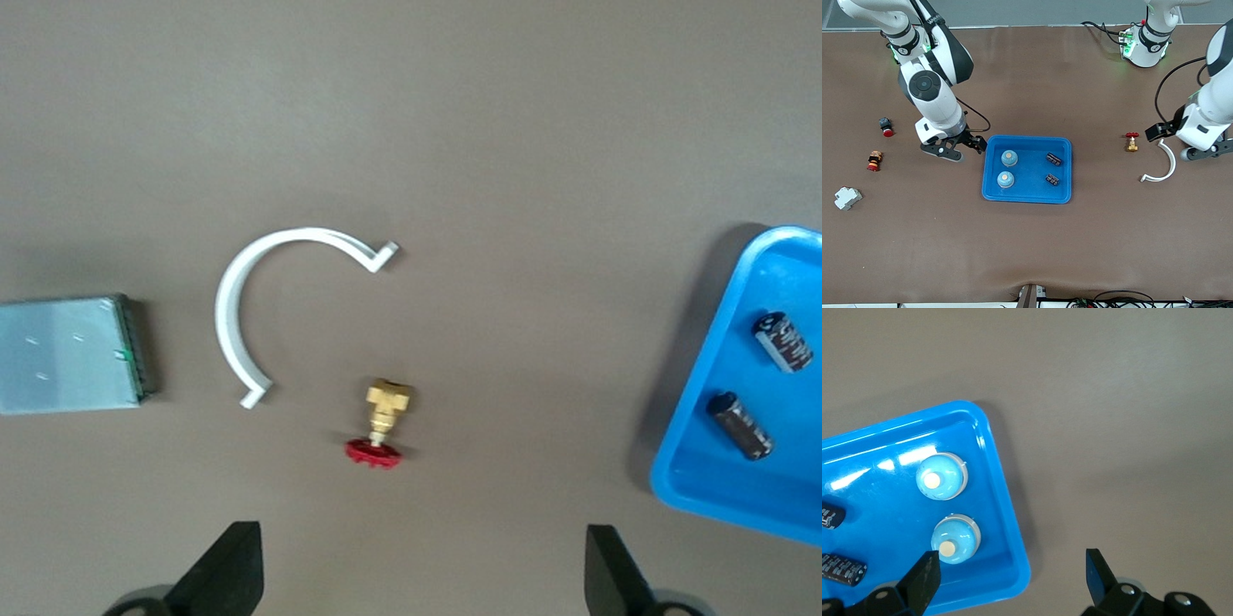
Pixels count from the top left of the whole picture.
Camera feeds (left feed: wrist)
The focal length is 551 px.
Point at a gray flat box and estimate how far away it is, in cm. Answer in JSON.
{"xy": [70, 356], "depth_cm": 47.2}
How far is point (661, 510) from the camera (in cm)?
53.8
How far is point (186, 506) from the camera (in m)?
0.55
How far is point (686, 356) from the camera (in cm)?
49.5
